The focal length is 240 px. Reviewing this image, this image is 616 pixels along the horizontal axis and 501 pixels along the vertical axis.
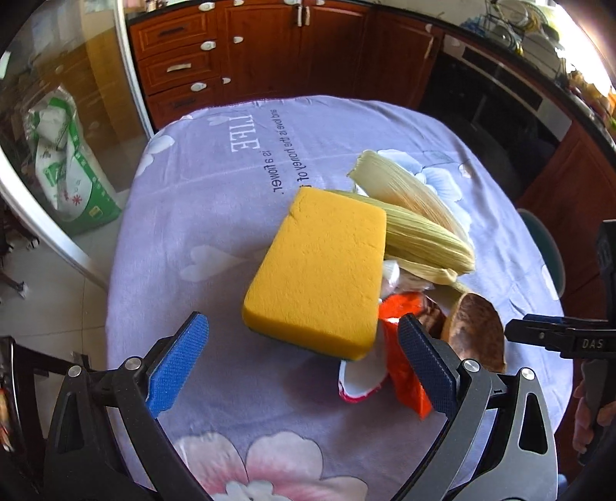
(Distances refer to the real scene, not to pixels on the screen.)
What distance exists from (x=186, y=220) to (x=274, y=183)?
104 millimetres

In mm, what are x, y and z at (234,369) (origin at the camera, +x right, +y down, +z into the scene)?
(-51, 90, 158)

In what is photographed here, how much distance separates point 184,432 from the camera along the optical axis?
0.125 meters

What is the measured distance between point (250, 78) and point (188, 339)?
131.7cm

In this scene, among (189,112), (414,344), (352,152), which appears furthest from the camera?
(189,112)

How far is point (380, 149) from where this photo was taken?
310 millimetres

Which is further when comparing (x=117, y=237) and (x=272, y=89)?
(x=272, y=89)

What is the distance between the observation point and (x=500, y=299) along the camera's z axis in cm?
19.8

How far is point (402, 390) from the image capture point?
0.136 m

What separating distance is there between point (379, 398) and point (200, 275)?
182 mm

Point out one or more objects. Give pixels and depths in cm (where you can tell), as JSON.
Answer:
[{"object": "glass door", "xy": [57, 126]}, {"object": "orange snack wrapper", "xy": [404, 370], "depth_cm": 13.5}, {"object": "green-white sack", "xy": [65, 154]}, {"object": "dark oven", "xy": [500, 104]}, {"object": "purple flowered tablecloth", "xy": [215, 216], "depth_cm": 22.8}, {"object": "brown coconut-shell bowl", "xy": [479, 331], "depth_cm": 17.4}]

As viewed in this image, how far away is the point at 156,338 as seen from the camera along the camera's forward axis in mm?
162

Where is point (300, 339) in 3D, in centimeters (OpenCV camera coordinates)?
(0.0, 4.6, 11.6)

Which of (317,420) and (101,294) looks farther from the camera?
(101,294)

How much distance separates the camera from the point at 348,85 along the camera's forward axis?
1.161 metres

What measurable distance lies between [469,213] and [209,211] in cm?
32.6

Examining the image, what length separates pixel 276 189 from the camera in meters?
0.250

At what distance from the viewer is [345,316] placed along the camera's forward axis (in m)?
0.119
